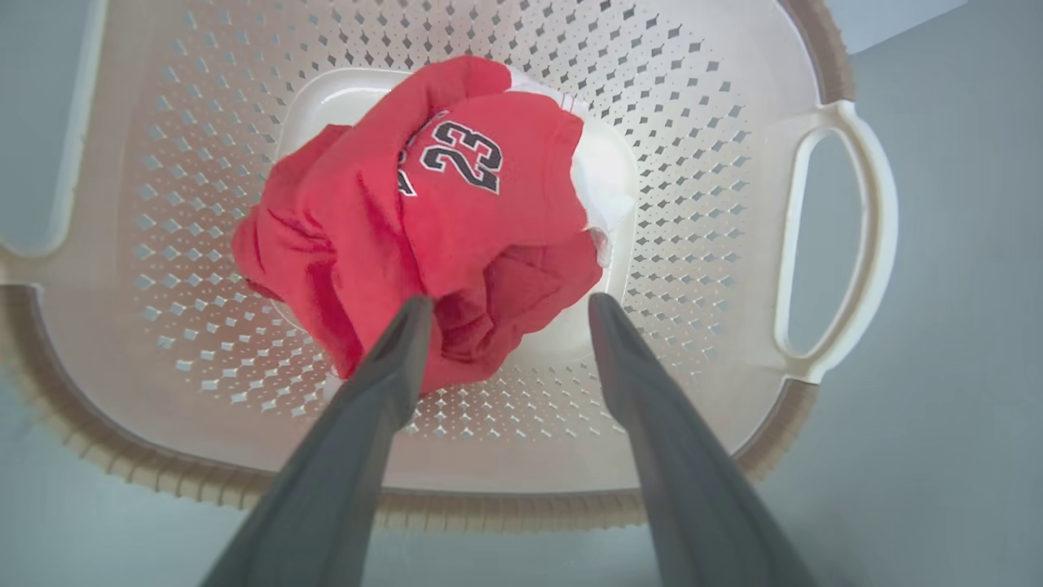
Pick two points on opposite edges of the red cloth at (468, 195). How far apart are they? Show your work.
Real size ≈ 16.6 cm
Edges: (310, 332), (566, 112)
Apparent size = √((566 - 310)² + (332 - 112)²) = 338 px
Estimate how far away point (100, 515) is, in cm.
27.3
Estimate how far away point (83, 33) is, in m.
0.13
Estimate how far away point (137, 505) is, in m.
0.28
